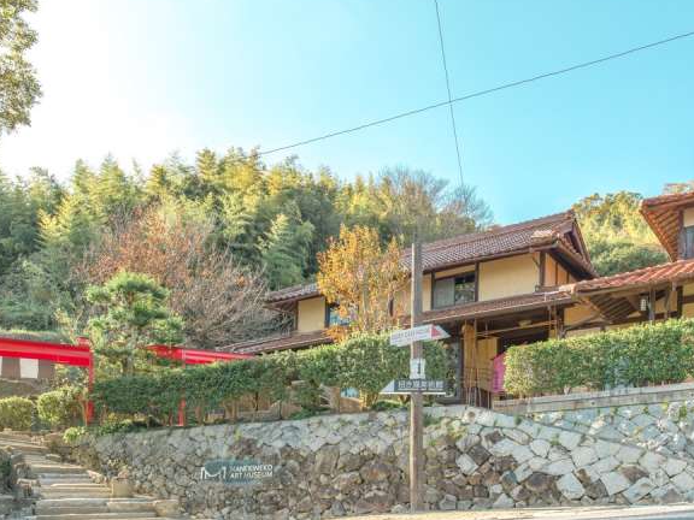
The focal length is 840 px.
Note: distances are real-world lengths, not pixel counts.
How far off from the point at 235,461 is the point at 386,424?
3594mm

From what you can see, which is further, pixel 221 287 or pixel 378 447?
pixel 221 287

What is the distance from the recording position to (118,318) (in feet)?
70.0

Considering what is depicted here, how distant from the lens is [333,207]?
4293 centimetres

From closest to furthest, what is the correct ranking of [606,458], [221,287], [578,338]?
[606,458]
[578,338]
[221,287]

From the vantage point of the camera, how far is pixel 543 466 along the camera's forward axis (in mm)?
13512

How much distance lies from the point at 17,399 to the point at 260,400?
34.6 feet

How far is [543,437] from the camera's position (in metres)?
13.7

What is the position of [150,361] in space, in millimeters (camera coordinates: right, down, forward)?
(-5110, 2644, 22284)

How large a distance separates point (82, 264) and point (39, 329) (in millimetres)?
3600

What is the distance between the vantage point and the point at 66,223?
3820 centimetres

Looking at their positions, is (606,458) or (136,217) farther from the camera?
(136,217)

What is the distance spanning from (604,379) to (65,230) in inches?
1132

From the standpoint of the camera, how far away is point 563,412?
14932 mm

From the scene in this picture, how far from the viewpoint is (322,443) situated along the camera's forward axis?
16.5 m

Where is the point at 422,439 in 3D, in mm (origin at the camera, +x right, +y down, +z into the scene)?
(1218, 2908, 13585)

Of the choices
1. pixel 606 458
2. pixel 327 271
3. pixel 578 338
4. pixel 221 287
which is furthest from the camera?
pixel 221 287

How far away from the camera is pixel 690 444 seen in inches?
523

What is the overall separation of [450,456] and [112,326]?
1054cm

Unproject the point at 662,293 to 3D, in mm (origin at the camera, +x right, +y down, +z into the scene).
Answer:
(7464, 788, 19554)

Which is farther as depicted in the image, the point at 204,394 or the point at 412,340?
the point at 204,394

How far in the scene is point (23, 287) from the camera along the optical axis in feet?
125

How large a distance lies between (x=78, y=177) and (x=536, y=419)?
32.9 metres
